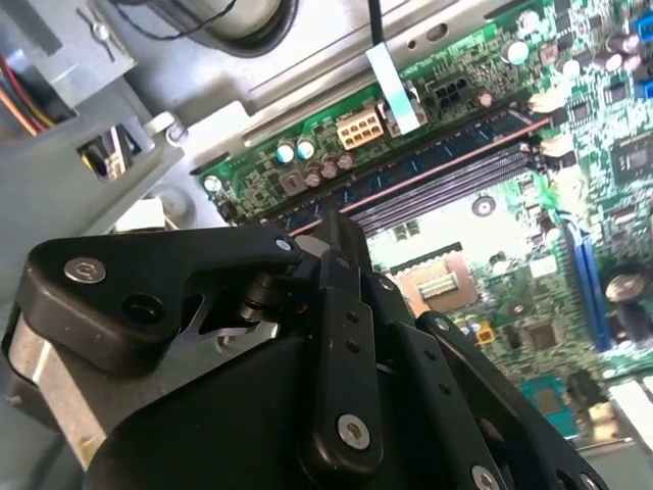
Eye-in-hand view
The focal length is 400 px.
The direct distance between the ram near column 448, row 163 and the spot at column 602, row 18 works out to 9 cm.
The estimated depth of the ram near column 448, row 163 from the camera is 16 cm.
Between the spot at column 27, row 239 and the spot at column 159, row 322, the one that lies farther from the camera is the spot at column 27, row 239.
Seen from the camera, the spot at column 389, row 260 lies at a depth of 23 cm.
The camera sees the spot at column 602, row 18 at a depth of 16 cm.
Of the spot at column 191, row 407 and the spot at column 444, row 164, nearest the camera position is the spot at column 191, row 407.
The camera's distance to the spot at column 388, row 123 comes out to 18 cm.
